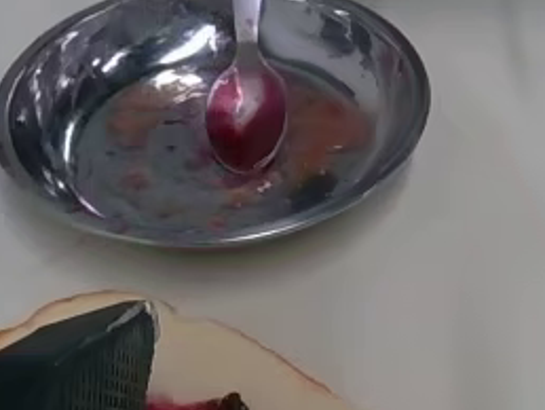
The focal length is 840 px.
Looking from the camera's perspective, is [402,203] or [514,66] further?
[514,66]

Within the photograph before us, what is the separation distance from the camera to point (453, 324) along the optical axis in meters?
0.236

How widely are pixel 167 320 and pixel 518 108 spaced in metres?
0.156

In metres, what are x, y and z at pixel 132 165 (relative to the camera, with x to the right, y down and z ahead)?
(-0.046, -0.013, 0.289)

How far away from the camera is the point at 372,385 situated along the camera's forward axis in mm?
223

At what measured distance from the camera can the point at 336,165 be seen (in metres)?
0.280

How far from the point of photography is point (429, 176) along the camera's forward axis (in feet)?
0.926

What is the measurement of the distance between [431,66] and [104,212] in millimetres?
141

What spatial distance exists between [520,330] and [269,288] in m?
0.075

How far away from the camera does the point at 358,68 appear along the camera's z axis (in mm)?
307

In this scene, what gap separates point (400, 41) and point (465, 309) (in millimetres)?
105

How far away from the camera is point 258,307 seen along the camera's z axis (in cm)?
24.6

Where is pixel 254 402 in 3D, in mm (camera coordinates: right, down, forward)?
(-4, 49, 207)

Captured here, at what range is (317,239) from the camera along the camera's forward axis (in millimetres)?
264

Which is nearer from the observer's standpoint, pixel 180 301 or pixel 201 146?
pixel 180 301

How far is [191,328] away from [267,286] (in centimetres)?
3.4

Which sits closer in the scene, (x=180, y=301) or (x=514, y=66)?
(x=180, y=301)

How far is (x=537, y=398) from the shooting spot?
0.708 ft

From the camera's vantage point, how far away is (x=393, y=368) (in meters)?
0.226

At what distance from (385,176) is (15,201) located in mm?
123

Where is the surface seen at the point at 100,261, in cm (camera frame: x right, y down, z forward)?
(-5.2, 1.8, 26.6)
